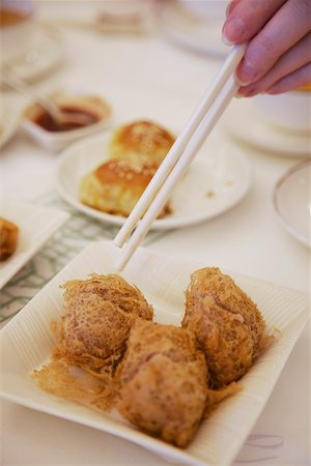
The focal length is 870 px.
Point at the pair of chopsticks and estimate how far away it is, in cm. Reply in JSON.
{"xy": [178, 156], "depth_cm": 55.0}
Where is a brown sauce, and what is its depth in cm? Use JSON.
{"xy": [68, 124], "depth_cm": 81.6}
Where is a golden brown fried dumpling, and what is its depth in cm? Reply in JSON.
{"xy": [163, 381], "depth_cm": 47.4}
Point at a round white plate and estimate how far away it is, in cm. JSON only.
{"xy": [187, 198], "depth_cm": 70.8}
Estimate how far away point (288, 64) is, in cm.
59.3
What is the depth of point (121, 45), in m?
1.050
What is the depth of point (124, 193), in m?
0.673
